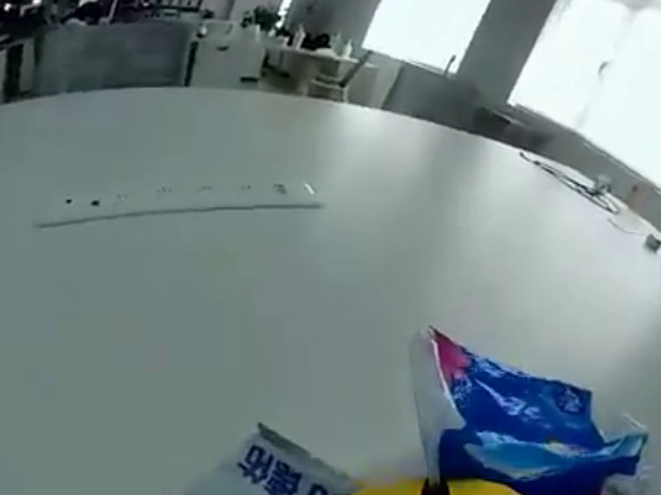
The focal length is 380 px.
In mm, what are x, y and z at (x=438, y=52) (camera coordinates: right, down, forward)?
(890, -1913, 3189)

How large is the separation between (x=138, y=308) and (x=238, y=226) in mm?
128

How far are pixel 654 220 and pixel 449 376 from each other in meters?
2.261

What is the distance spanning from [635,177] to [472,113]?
1056mm

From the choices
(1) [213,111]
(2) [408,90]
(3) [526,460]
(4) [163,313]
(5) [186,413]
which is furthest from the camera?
(2) [408,90]

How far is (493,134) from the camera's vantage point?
78.61 inches

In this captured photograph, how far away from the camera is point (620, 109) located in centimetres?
174.0

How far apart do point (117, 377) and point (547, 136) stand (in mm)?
2666

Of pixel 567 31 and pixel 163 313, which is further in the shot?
pixel 567 31

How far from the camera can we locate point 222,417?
0.564ft

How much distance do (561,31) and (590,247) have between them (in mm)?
2454

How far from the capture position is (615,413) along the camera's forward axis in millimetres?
215

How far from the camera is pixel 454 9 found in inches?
118.07

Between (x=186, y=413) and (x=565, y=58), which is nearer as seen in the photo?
(x=186, y=413)

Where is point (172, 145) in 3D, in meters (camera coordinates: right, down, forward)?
(-0.221, -0.142, 0.471)

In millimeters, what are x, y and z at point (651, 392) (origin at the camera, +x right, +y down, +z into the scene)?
(306, 134, 246)

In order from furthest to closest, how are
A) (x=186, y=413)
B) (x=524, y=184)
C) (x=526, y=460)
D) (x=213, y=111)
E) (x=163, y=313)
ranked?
1. (x=524, y=184)
2. (x=213, y=111)
3. (x=163, y=313)
4. (x=186, y=413)
5. (x=526, y=460)

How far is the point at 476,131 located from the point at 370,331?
2.054 meters

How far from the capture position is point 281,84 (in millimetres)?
4619

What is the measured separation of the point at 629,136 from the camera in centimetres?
170.2

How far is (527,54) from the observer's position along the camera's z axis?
226.7cm

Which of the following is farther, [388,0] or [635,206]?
[388,0]

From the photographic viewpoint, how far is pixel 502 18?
7.975 ft
